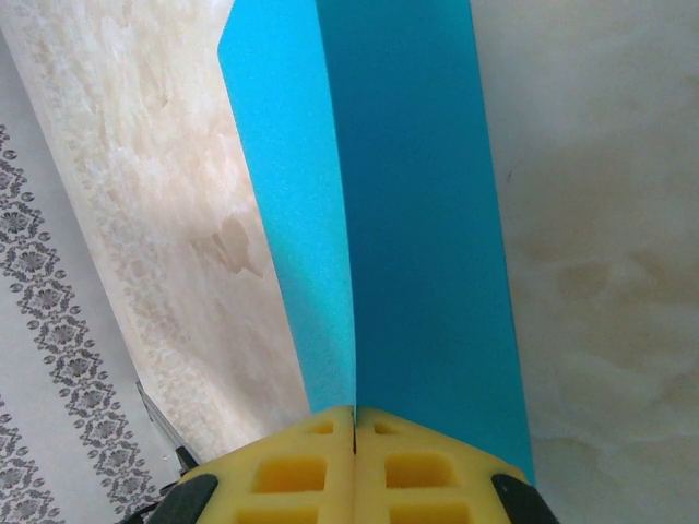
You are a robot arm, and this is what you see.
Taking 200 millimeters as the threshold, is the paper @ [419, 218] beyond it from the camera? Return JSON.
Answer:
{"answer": false}
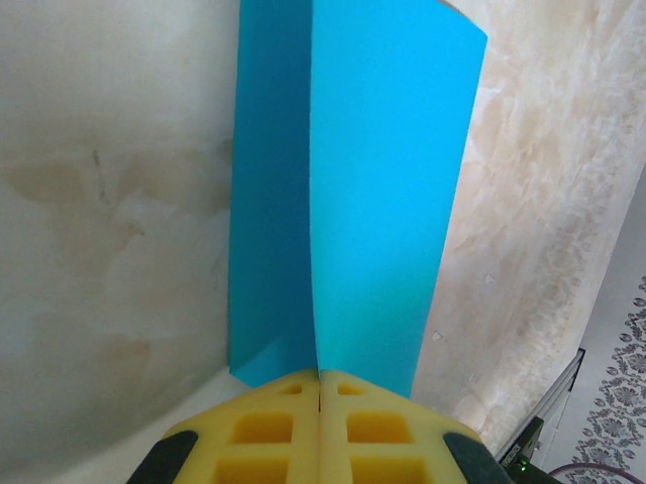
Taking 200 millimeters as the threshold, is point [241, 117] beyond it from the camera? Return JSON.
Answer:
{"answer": false}
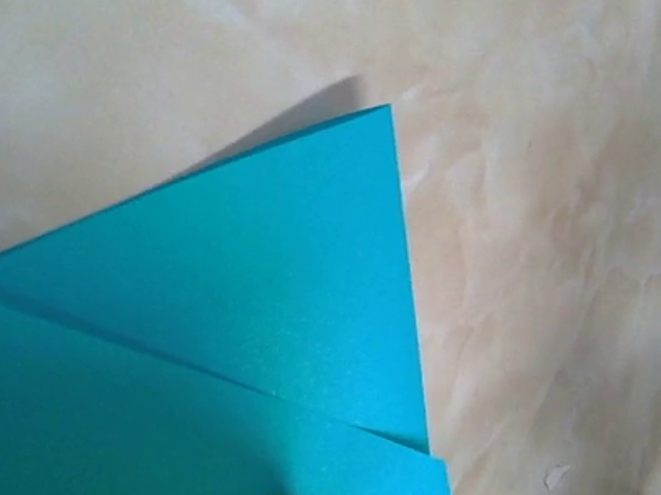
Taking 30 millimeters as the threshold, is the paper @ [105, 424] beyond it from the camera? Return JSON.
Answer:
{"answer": true}
